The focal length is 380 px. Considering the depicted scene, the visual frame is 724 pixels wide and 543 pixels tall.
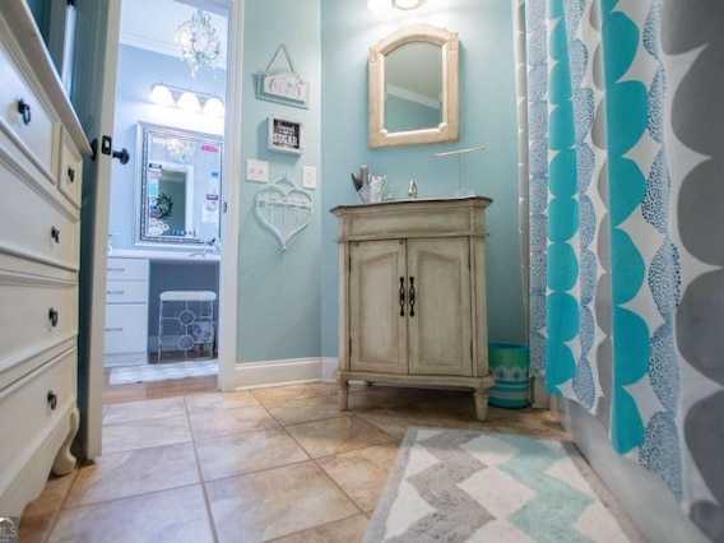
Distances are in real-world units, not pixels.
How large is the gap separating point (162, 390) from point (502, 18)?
8.76 feet

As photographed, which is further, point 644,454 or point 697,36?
point 644,454

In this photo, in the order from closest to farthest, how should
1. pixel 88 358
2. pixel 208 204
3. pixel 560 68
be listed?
pixel 88 358 → pixel 560 68 → pixel 208 204

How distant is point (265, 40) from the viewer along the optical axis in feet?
6.97

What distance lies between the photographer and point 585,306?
104 cm

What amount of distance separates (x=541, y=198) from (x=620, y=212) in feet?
2.99

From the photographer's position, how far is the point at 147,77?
10.9 ft

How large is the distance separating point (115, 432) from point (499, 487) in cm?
130

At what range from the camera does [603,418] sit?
91 centimetres

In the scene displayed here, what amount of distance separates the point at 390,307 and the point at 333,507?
2.79 feet

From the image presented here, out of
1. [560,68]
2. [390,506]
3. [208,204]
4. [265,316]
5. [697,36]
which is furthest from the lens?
[208,204]

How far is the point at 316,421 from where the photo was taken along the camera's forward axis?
1484 mm

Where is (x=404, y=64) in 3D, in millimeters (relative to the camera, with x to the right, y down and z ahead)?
(234, -1158, 2107)

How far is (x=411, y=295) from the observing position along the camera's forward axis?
61.9 inches

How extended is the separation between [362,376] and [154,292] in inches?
101

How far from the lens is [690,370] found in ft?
1.75

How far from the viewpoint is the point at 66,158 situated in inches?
36.0

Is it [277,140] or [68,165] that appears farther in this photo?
[277,140]

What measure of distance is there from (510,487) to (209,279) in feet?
10.4

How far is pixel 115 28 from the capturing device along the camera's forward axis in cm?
112

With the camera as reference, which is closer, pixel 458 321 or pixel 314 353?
pixel 458 321

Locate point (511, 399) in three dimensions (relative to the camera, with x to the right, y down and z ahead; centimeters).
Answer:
(65, 56, 167)

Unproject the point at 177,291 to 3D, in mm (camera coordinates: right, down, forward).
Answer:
(-1675, 178, 3332)
